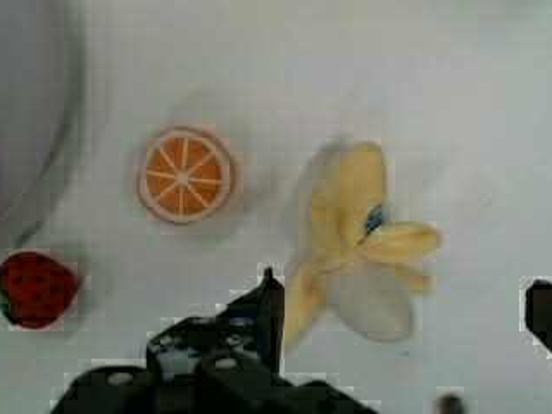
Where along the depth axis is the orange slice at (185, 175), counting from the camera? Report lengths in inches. 11.9
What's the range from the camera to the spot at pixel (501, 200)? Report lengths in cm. 30.8
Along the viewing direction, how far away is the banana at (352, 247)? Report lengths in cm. 29.5
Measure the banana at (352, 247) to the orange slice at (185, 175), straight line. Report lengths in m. 0.102
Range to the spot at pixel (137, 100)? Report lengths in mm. 332
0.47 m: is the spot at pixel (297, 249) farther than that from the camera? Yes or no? No.
